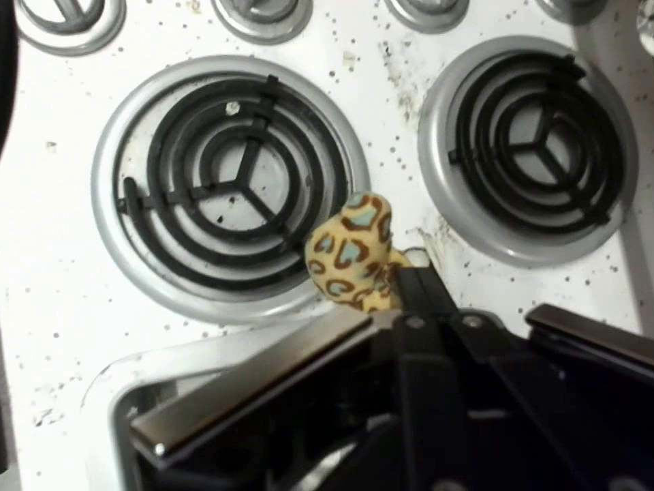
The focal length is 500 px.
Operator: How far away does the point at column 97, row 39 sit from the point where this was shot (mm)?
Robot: Estimated at 237 mm.
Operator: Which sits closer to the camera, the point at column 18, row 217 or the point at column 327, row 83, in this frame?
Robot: The point at column 18, row 217 is nearer the lens.
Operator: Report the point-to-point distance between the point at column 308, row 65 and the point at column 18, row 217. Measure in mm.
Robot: The distance is about 154 mm.
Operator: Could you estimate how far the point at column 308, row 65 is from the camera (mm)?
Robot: It's about 259 mm away.
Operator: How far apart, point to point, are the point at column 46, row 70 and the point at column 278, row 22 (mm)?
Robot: Roughly 112 mm.
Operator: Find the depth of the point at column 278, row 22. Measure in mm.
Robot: That's 257 mm.
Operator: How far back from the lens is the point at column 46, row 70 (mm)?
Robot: Around 232 mm.
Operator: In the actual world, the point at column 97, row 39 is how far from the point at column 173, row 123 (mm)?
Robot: Around 55 mm.
